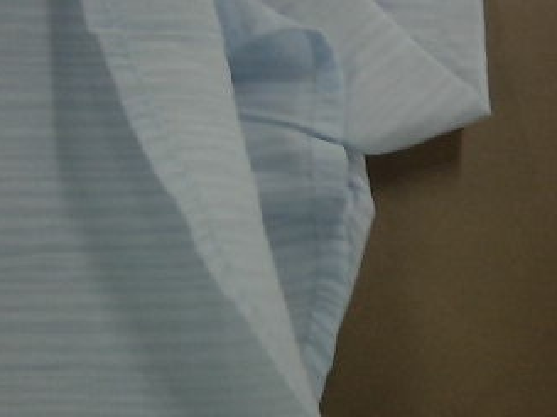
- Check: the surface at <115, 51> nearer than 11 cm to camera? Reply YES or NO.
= NO.
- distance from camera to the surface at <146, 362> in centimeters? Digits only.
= 21.6
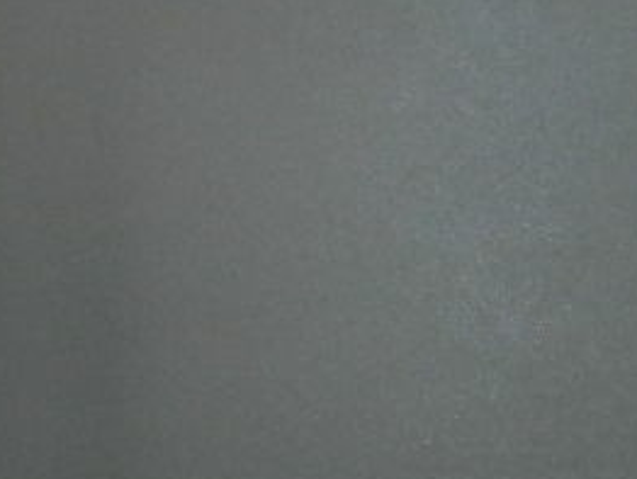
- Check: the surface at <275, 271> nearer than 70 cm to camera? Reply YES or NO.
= YES.
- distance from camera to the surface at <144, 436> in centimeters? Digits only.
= 27.8
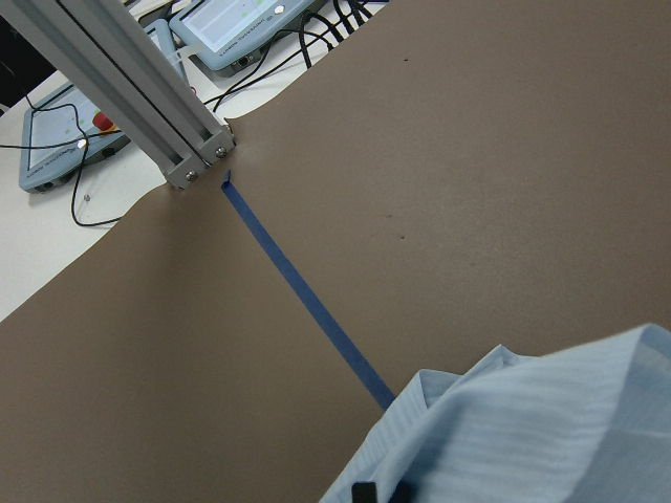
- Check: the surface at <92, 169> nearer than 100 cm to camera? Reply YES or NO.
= YES.
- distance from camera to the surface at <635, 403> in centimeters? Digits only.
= 20.5
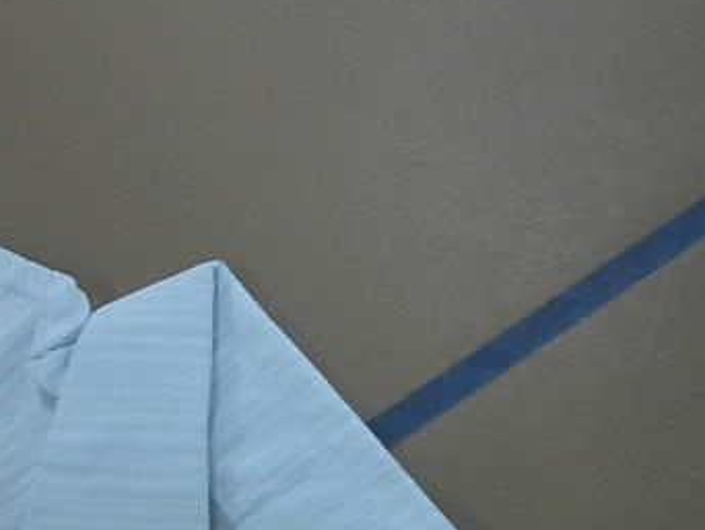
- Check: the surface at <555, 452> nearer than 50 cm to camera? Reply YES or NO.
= YES.
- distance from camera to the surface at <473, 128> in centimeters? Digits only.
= 28.9
